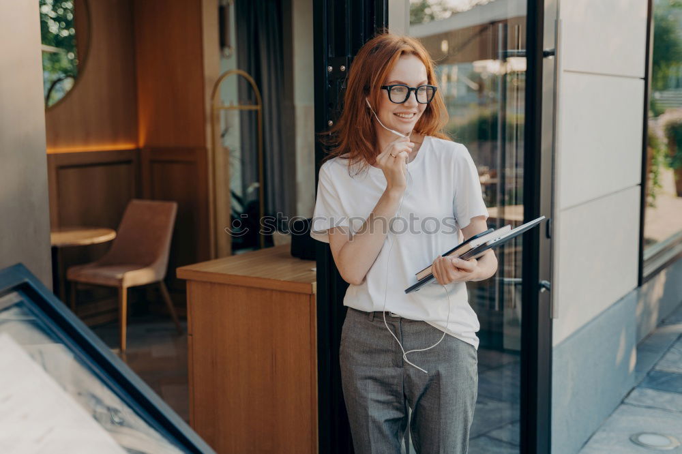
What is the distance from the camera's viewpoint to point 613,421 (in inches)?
150

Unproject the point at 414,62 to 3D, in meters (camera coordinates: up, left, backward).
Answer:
(0.37, -0.16, -1.63)

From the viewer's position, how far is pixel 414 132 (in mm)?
1766

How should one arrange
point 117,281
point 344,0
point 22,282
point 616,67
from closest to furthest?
point 22,282
point 344,0
point 616,67
point 117,281

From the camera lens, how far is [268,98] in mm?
6270

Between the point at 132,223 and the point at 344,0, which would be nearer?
the point at 344,0

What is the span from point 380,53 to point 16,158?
0.79 metres

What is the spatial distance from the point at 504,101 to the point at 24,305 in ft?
6.80

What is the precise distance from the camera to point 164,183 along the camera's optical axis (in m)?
5.77

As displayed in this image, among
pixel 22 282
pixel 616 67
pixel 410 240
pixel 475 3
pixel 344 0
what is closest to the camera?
pixel 22 282

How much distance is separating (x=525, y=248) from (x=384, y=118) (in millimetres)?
1276

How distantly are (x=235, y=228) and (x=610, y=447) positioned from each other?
3.70 metres

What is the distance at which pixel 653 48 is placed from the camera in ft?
16.6

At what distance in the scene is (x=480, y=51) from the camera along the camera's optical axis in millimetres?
2518

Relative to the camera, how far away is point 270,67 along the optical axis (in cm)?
627

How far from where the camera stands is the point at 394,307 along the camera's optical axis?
5.47 feet

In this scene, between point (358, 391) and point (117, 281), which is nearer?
point (358, 391)

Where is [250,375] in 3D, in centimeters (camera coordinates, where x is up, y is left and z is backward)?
(-52, 31, -256)

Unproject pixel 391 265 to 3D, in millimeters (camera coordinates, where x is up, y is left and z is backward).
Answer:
(-89, -115, -1690)

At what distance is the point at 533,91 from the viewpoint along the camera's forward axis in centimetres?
267

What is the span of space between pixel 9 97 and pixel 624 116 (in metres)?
3.32

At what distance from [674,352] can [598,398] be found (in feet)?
5.57
